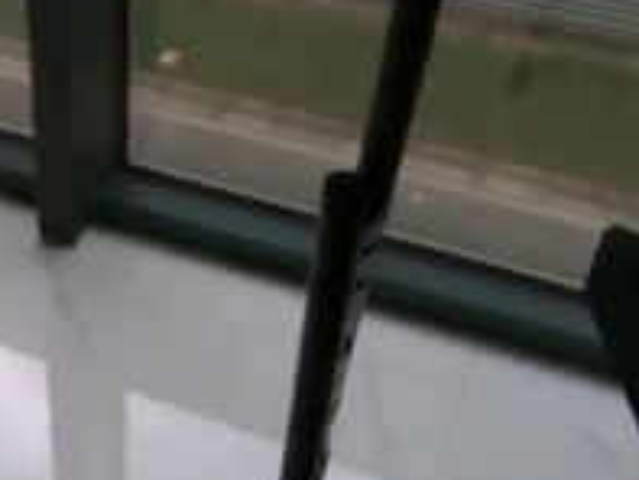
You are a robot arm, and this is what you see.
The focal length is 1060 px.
Between pixel column 43, row 413 and pixel column 254, row 14, the object deeper in the scene is pixel column 254, row 14.
From the lens, pixel column 484, row 432 is about 142 cm away.
From the viewpoint of this photo, pixel column 497, row 11 is 142 cm away.
